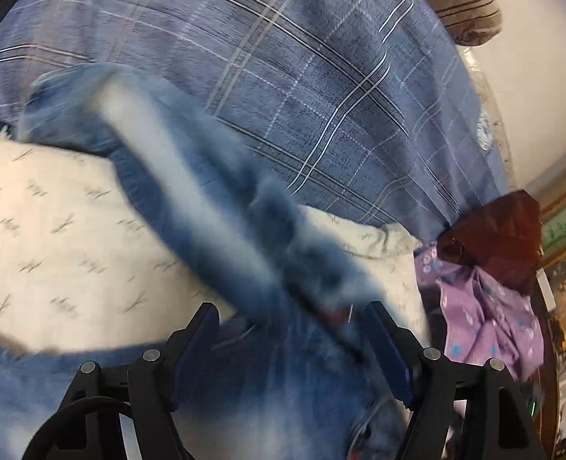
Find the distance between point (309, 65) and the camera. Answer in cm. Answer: 24.1 cm.
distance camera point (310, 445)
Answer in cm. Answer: 15.8 cm.
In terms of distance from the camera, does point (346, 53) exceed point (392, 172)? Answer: No.
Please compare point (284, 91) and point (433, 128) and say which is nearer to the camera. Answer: Point (284, 91).
